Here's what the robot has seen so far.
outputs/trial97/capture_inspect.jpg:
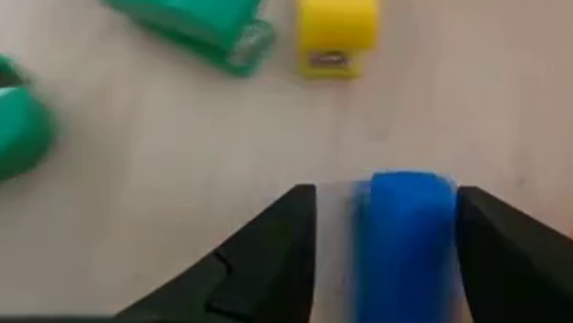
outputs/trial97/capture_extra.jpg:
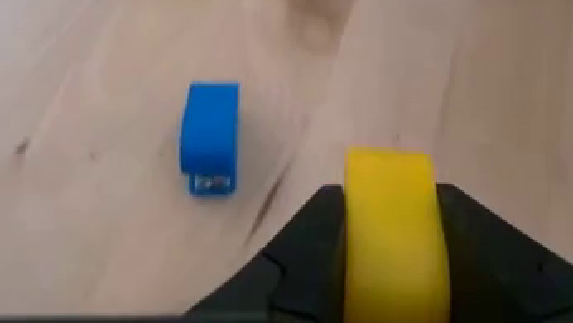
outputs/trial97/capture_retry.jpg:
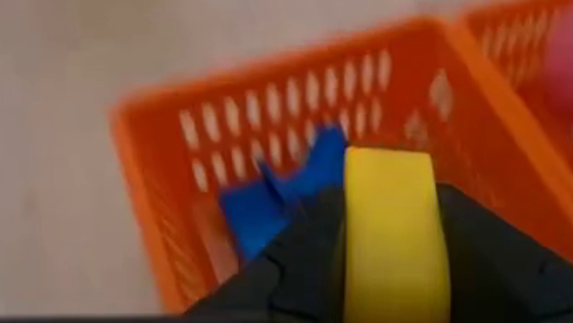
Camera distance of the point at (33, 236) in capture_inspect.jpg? 5.0 inches
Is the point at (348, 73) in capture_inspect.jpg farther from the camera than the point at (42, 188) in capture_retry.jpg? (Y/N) N
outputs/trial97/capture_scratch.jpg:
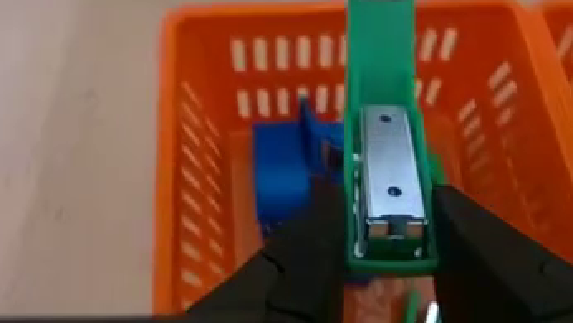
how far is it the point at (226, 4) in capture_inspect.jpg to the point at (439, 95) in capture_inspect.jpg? 2.3 inches
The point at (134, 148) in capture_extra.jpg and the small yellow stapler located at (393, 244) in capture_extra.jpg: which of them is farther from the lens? the point at (134, 148) in capture_extra.jpg
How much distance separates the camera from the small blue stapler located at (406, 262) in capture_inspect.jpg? 4.4 inches
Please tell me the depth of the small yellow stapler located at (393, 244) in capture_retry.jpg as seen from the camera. 3.5 inches
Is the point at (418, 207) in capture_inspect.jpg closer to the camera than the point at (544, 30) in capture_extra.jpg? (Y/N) Y
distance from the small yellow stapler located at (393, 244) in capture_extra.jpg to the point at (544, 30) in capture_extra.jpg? 7.1 inches
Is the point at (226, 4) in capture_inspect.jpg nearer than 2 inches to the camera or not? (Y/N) N
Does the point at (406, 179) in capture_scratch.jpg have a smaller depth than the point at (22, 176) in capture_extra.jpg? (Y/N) Y
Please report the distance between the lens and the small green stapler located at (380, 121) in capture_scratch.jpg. 4.3 inches
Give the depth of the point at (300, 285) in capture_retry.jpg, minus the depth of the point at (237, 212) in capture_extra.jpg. -4.8 inches
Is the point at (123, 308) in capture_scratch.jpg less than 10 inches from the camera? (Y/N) Y
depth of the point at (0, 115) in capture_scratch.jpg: 8.2 inches
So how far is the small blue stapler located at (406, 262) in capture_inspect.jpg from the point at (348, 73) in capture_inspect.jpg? 2.0 inches
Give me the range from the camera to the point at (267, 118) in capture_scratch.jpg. 7.7 inches
